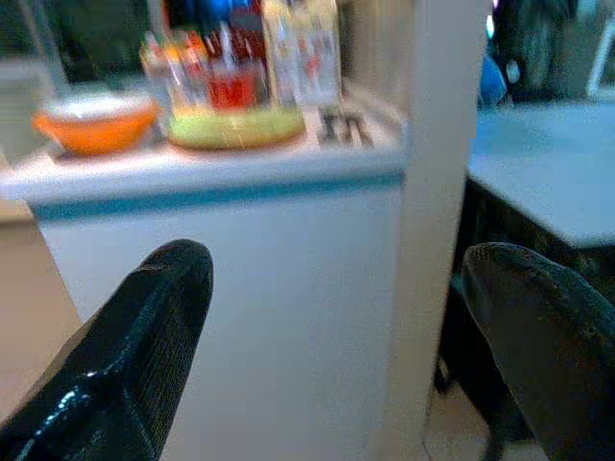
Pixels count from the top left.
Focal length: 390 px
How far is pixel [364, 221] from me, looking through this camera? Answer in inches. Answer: Close to 23.5 in.
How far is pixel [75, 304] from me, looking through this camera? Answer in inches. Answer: Close to 24.2 in.
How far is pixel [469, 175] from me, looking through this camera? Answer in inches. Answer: Close to 25.1 in.
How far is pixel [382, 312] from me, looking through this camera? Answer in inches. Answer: Close to 27.6 in.
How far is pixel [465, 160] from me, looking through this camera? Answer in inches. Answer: Close to 21.7 in.
